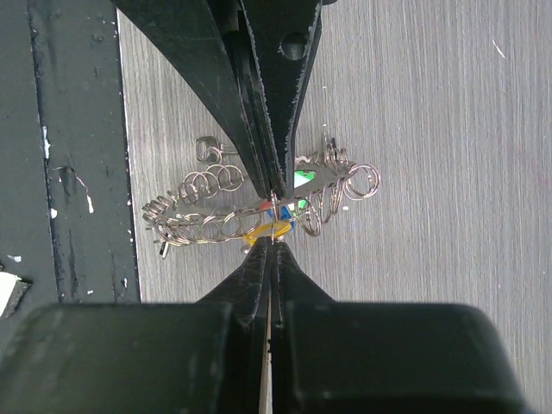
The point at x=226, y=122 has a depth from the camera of 11 cm.
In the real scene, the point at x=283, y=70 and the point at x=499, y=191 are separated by 36 cm, point to point.
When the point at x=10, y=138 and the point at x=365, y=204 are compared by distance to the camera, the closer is the point at x=10, y=138.
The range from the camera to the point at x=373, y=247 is 33 cm.
